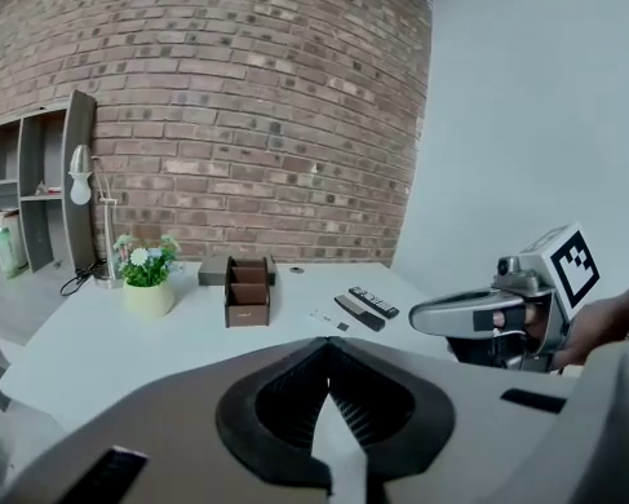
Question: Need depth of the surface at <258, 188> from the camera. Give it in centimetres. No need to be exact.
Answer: 69

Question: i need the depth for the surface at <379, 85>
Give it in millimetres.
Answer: 673

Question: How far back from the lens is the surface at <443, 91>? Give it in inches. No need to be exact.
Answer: 26

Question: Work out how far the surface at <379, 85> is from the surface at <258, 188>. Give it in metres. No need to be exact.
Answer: 0.70

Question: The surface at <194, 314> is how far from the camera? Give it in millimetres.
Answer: 442

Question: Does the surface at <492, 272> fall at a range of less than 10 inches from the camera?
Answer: no

